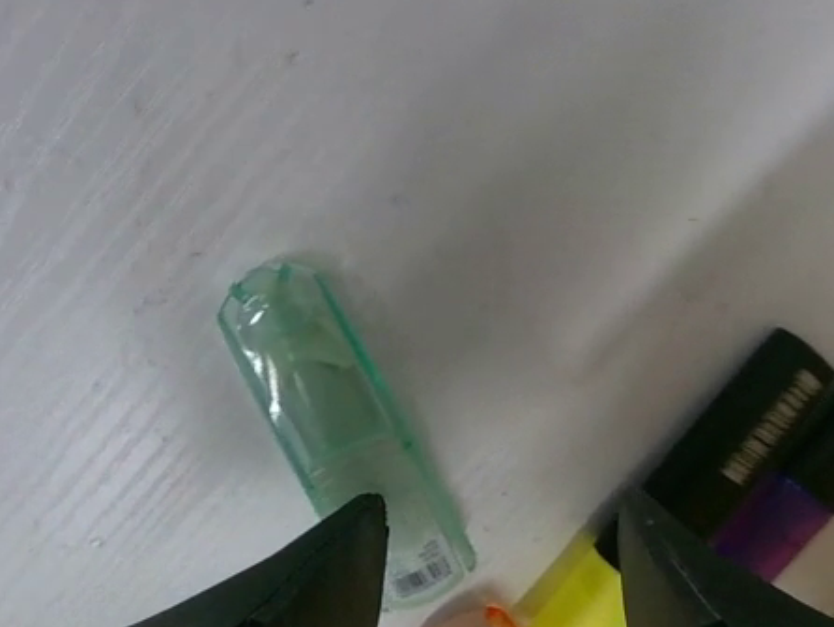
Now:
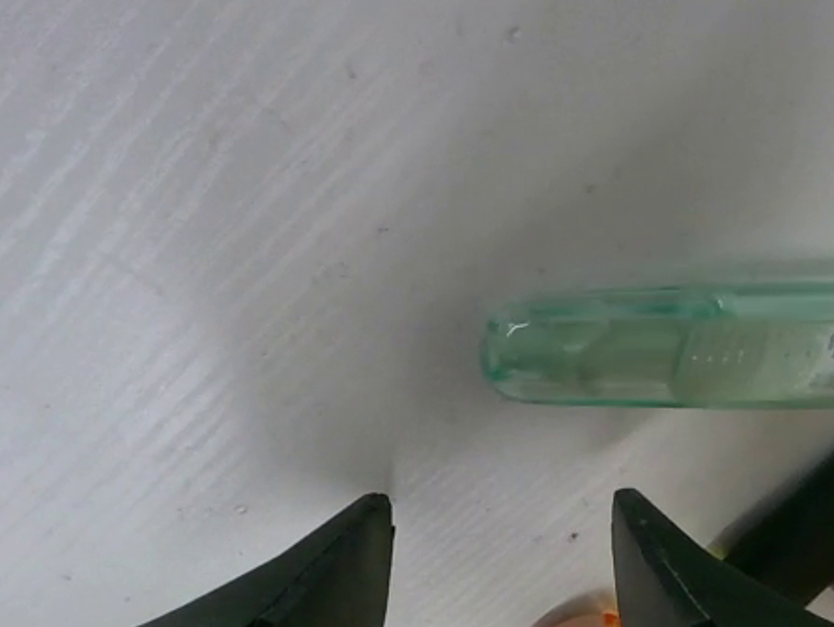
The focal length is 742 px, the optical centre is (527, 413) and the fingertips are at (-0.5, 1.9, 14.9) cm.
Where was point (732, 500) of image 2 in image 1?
[597, 483]
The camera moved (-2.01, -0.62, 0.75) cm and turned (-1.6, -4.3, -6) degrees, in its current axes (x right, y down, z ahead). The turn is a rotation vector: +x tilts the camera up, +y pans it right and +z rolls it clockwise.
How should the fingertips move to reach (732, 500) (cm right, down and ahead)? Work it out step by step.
Match in image 1: (597, 483)
Lens distortion: small
Without the rotation = (597, 483) rotated by (1.6, 4.3, 6) degrees = (647, 473)
Disparity in x = 647 - 732 = -85 px
Pixels from centre = 647 - 527 = 120 px
Depth = (focal length · move right - pixels from centre · move ahead) / disparity = (742 · (-2.01) - 120 · 0.75) / (-85) = (-1491.42 - 90) / (-85) = -1581.42 / (-85) = 18.6 cm
Right of the camera = (x - centre x) · depth / focal length = (732 - 527) · 18.6 / 742 = 5.1 cm
Down from the camera = (y - centre y) · depth / focal length = (500 - 413) · 18.6 / 742 = 2.2 cm
From the fingertips = (right, down, depth) - fingertips = (5.1, 2.2, 18.6) - (-0.5, 1.9, 14.9) = (5.6, 0.3, 3.7) cm
Would the fingertips close on that exact spot? no
